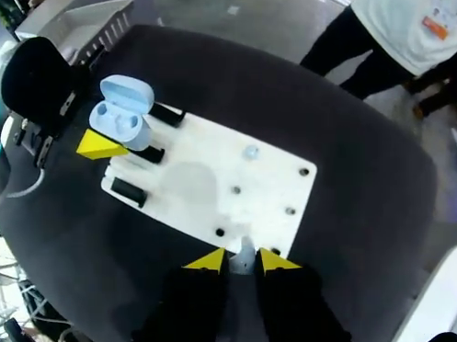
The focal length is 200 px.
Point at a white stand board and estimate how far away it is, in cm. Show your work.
Pixel: (218, 179)
Edges: (189, 233), (229, 128)
Span in pixels = sqrt((229 - 189)**2 + (233 - 128)**2) = 112 px
Real span ~ 15.6 cm
Distance = focal length * real span / span in pixels = 200 * 15.6 / 112 = 27.9 cm
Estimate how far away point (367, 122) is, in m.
0.309
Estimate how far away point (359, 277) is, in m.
0.267
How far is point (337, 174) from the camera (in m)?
0.287
